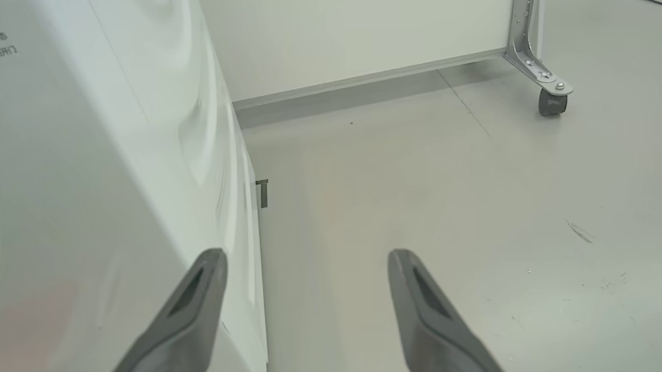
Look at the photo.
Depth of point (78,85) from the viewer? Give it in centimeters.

approx. 19.5 centimeters

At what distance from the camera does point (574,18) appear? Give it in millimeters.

approx. 1168 millimeters

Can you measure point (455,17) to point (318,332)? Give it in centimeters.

approx. 64.5 centimeters

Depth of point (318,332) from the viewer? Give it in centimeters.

approx. 51.2 centimeters

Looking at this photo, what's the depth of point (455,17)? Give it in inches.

approx. 33.3 inches

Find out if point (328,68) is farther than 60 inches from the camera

no

